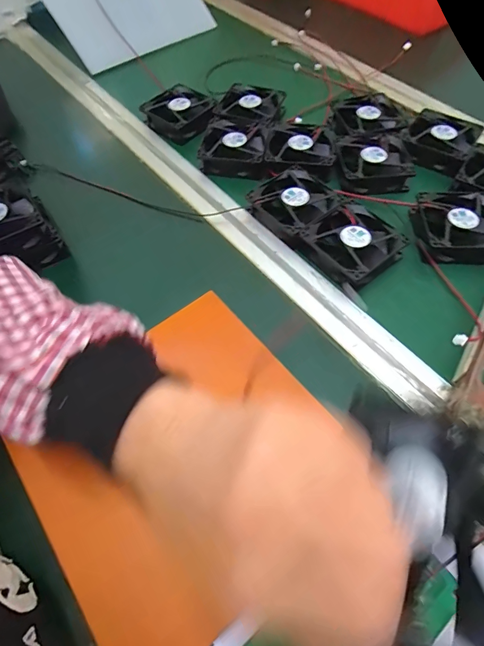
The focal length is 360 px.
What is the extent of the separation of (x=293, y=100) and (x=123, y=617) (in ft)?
1.915

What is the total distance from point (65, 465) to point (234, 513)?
0.156 meters

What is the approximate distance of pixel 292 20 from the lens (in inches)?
30.99

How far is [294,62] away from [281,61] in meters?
0.022

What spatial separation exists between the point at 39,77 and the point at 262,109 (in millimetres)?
433

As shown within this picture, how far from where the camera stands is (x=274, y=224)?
397 mm

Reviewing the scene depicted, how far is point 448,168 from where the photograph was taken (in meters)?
0.442

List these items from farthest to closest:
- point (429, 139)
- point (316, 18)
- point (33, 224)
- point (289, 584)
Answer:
point (316, 18) > point (429, 139) > point (33, 224) > point (289, 584)

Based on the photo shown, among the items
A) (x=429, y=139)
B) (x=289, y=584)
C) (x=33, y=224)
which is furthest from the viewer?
(x=429, y=139)

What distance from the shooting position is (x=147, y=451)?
6.62 inches

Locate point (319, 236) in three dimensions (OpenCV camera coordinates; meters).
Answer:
(0.079, -0.088, 0.370)

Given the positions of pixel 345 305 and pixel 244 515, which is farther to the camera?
pixel 345 305

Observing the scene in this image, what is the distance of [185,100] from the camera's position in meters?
0.494

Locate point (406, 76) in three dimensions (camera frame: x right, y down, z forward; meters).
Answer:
(0.296, -0.445, 0.658)

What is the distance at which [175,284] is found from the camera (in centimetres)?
49.9

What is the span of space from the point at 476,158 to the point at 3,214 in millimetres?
526

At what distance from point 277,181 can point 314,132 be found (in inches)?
3.86

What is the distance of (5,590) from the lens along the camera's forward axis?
0.638ft

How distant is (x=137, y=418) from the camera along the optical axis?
173 mm

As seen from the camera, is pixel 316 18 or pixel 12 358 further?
pixel 316 18

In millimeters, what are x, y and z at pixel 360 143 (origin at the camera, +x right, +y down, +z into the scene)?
(145, -219, 445)

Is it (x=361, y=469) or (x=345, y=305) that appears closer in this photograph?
(x=361, y=469)

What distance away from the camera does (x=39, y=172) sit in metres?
0.460
